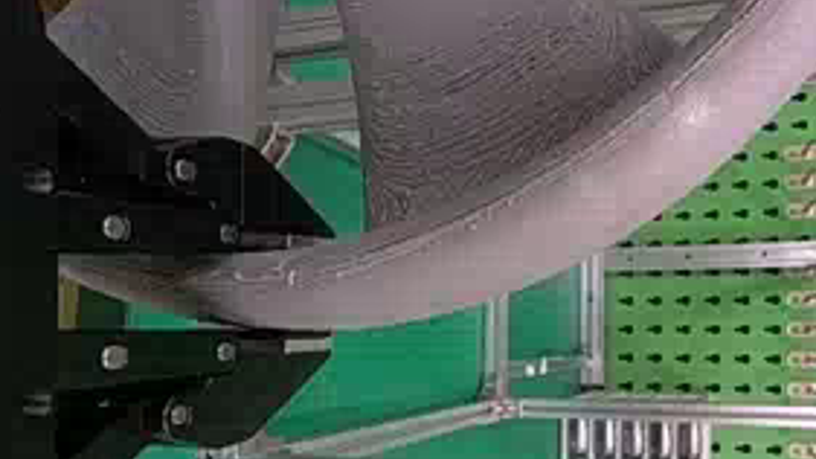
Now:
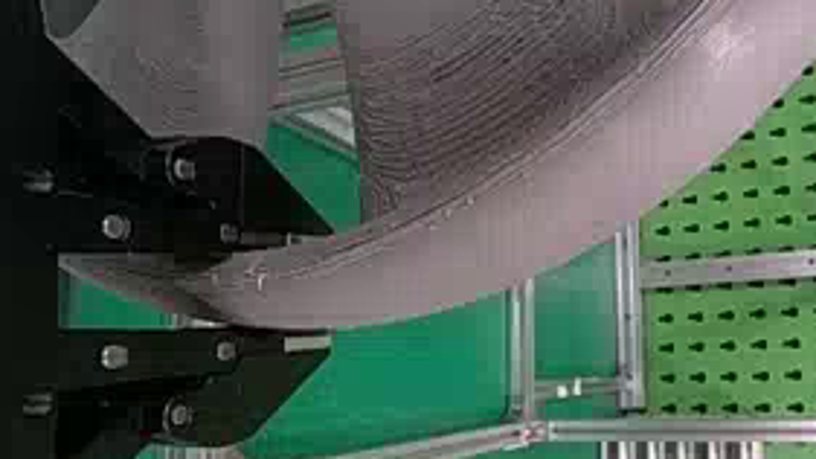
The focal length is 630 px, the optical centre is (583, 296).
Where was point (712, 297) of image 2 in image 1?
[671, 283]
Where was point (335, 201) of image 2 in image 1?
[333, 200]
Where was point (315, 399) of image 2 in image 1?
[321, 381]
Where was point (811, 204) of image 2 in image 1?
[767, 200]
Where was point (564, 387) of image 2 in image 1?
[532, 366]
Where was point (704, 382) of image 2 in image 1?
[659, 362]
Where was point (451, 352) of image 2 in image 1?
[435, 336]
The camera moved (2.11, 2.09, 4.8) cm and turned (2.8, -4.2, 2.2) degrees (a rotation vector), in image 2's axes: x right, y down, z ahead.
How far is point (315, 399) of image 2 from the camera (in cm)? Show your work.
Match in image 1: (321, 381)
Lens distortion: small
Without the rotation = (321, 381) rotated by (-2.8, 4.2, -2.2) degrees = (376, 419)
Shift in x = 376 - 315 = 61 px
Pixels from centre = 376 - 583 = -207 px
Depth = (focal length × move right - pixels from centre × move ahead) / shift = (630 × 2.11 - (-207) × 4.8) / 61 = (1329.3 - (-993.6)) / 61 = 2322.9 / 61 = 38.1 cm
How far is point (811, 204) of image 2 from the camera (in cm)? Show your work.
Match in image 1: (767, 200)
Lens distortion: small
Without the rotation = (767, 200) rotated by (-2.8, 4.2, -2.2) degrees = (814, 221)
Shift in y = 221 - 204 = 17 px
Pixels from centre = 221 - 296 = -75 px
Depth = (focal length × move down - pixels from centre × move ahead) / shift = (630 × 2.09 - (-75) × 4.8) / 17 = (1316.7 - (-360)) / 17 = 1676.7 / 17 = 98.6 cm
